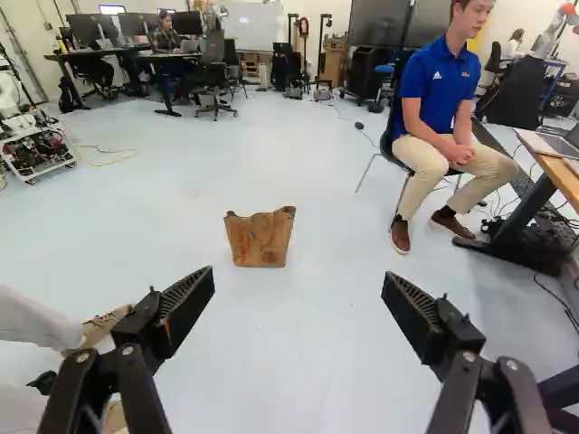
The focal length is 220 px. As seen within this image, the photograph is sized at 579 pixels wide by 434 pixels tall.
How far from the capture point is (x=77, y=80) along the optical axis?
375.3cm

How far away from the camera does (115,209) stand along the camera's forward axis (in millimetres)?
1498

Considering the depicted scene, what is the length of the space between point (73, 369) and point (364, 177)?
6.348 ft

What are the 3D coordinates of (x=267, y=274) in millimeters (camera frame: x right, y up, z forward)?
(-159, -255, 1133)

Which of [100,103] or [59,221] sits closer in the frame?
[59,221]

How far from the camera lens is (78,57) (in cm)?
337.9

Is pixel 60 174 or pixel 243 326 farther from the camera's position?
pixel 60 174

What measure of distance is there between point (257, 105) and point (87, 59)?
9.639ft

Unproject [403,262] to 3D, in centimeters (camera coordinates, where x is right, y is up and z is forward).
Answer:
(59.8, -20.9, 122.2)

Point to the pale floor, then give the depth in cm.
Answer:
[312, 334], 90.5 cm

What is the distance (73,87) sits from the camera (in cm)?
335.4

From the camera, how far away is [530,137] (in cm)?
91.9

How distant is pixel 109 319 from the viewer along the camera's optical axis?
0.84 m

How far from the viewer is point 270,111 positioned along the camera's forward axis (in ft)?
11.75

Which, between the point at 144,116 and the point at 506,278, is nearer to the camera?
the point at 506,278

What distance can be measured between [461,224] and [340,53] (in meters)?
5.29

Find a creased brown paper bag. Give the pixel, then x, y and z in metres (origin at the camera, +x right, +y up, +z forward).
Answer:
(261, 240), at (-0.184, -0.076, 1.089)

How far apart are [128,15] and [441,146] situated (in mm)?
5428

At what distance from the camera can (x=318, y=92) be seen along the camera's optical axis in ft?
14.29
